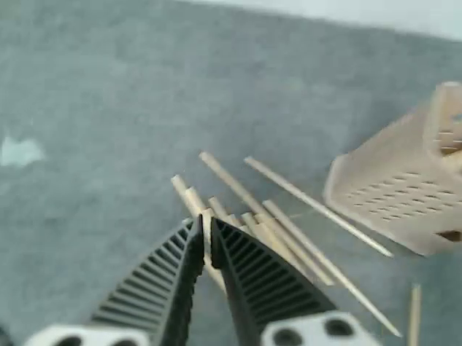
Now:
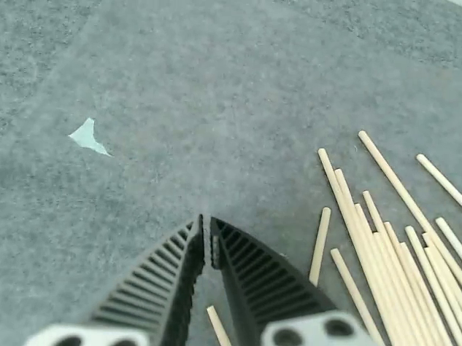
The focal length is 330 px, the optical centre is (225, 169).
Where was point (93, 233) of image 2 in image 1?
[41, 256]
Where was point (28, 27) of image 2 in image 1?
out of view
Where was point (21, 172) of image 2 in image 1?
out of view
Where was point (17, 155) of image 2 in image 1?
out of view
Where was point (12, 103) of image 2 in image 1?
out of view
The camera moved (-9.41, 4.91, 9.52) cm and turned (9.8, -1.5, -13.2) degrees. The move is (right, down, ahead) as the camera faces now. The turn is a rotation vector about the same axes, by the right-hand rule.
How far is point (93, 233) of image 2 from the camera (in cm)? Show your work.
Same point in image 1: (41, 256)
Lens distortion: small
Without the rotation = (41, 256) rotated by (-9.8, 1.5, 13.2) degrees = (21, 271)
Shift in x = 21 - 93 = -72 px
Pixels from centre = 21 - 225 = -204 px
Depth = (focal length × move right - pixels from centre × move ahead) / shift = (330 × (-9.41) - (-204) × 9.52) / (-72) = (-3105.3 - (-1942.08)) / (-72) = -1163.22 / (-72) = 16.2 cm
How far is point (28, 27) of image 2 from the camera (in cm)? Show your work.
Same point in image 1: out of view, so can't triangulate
Depth ≈ 19.7 cm
